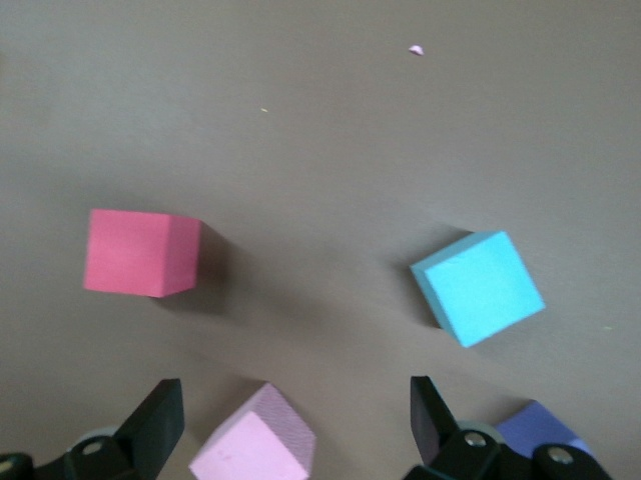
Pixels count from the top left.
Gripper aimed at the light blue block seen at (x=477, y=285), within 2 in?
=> nope
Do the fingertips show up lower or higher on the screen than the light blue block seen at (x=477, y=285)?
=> lower
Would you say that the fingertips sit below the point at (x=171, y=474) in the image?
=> nope
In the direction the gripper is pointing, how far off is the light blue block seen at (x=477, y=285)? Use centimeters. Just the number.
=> 9.6
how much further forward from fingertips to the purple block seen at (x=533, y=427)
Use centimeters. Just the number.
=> 11.1
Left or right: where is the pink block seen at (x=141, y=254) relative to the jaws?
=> left
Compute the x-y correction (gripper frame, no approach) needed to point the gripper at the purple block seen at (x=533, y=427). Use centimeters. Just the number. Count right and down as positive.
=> [16.9, 9.3]
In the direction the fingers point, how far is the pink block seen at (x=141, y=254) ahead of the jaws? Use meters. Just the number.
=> 0.115
